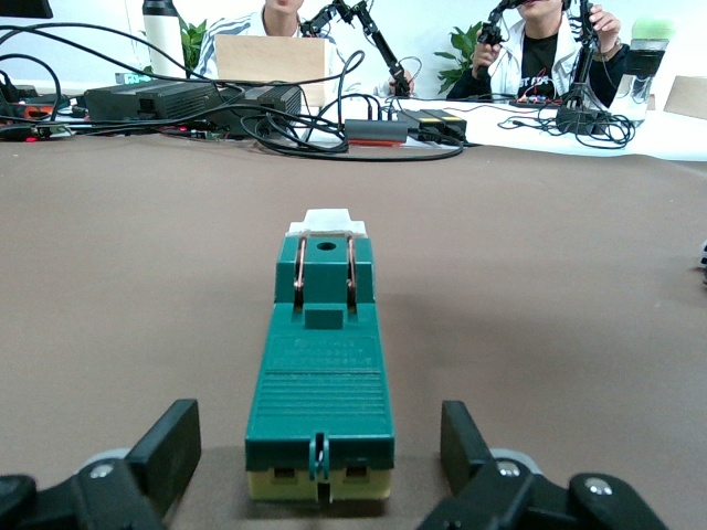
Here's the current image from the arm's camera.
Prompt: Tell me if the spot at (x=403, y=269) is nearer to the camera than 50 centimetres. Yes or no?
Response: Yes

Prompt: Need the farther of the spot at (x=278, y=235) and the spot at (x=402, y=403) from the camera.
Response: The spot at (x=278, y=235)

Prompt: Is it the spot at (x=621, y=294) or the spot at (x=368, y=233) that's closer to the camera?
Response: The spot at (x=621, y=294)

Prompt: What distance separates the spot at (x=24, y=405) from the camera?
Response: 16.5 centimetres

Prompt: Can you tell how far the spot at (x=236, y=387) is from the camera?
Response: 17.9 centimetres

Prompt: how far between the spot at (x=403, y=269) and the spot at (x=621, y=294)
Response: 13.2 centimetres

